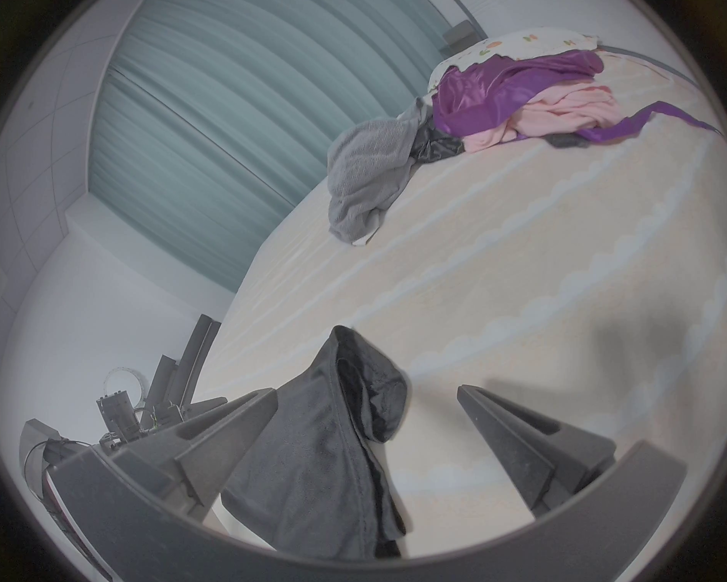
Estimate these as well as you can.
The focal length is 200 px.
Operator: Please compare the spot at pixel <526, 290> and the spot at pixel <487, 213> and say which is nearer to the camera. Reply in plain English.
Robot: That's the spot at pixel <526, 290>.
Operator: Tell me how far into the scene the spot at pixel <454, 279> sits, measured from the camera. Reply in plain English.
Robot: The depth is 15.6 centimetres.
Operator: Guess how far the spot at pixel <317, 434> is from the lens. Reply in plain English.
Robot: That's 15.2 centimetres.
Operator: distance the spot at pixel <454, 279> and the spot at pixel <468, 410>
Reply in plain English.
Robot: 10.5 centimetres
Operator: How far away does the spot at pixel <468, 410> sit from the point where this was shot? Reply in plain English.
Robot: 7.8 centimetres or so.
